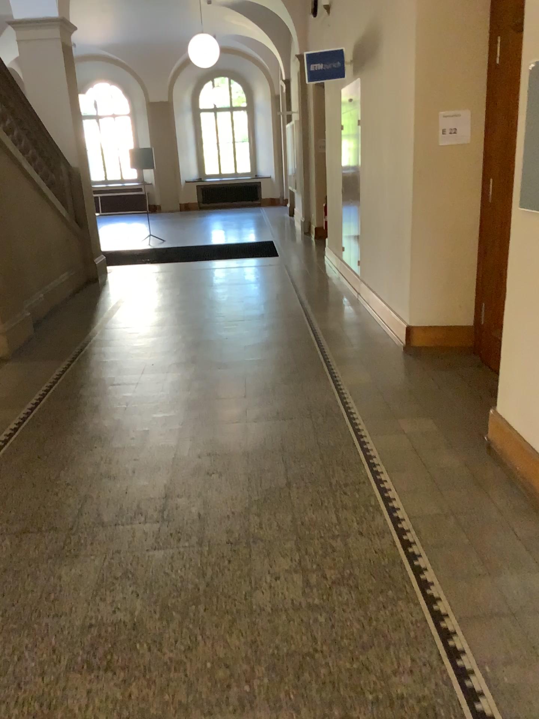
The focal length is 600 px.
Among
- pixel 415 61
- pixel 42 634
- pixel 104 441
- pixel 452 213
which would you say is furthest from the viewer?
pixel 452 213

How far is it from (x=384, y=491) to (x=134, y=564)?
3.89 feet

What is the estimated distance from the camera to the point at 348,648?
6.37 feet

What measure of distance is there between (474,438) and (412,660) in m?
1.63

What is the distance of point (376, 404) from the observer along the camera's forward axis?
381 centimetres

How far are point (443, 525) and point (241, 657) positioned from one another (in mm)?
1061

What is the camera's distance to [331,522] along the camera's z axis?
2.62m

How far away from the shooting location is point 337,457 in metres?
3.19

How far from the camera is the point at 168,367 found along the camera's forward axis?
4641 mm

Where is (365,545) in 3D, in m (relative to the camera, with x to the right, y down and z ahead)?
(0.40, 0.79, 2.45)

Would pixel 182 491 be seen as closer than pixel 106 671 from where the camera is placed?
No

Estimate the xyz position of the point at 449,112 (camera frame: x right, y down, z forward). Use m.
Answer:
(1.26, -1.67, 4.16)

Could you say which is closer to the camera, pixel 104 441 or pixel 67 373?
pixel 104 441

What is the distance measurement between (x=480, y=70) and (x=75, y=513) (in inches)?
148

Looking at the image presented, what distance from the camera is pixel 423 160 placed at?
14.1 ft

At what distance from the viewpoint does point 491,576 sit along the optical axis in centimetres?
223

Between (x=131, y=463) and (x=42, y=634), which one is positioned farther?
(x=131, y=463)

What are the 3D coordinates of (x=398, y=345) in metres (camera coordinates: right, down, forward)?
(1.05, -0.05, 4.82)

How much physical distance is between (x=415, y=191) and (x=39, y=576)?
349cm

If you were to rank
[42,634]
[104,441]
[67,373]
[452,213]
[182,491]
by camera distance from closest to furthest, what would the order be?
[42,634] < [182,491] < [104,441] < [452,213] < [67,373]

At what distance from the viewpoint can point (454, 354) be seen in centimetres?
457

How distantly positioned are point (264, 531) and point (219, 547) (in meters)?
0.21

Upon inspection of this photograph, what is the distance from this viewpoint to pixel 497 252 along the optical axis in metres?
4.03
